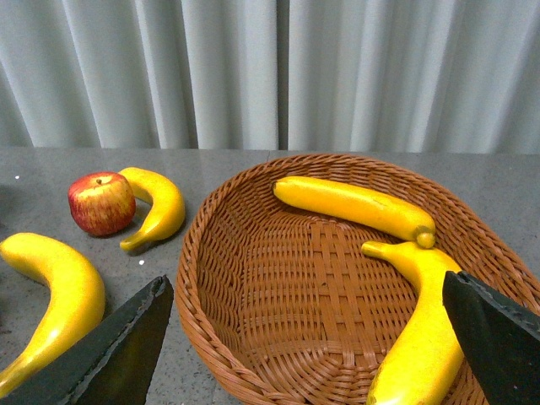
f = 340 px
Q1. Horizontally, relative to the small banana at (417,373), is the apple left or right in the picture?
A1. left

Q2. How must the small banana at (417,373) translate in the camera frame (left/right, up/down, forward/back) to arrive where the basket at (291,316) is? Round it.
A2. left by 7 cm / up by 1 cm / forward by 8 cm

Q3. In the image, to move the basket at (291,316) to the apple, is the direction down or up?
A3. up

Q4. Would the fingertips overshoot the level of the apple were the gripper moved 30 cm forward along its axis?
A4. yes

